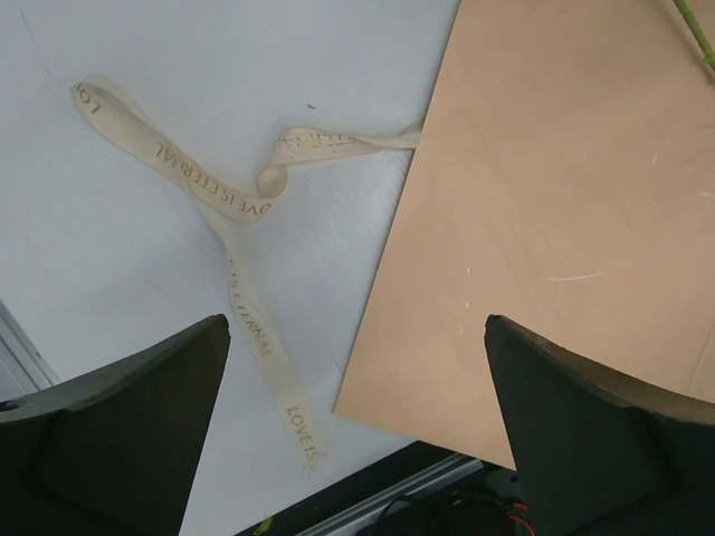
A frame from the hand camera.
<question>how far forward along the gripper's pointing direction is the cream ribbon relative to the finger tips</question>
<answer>Approximately 20.6 centimeters</answer>
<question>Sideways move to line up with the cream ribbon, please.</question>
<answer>Left: 18.3 centimeters</answer>
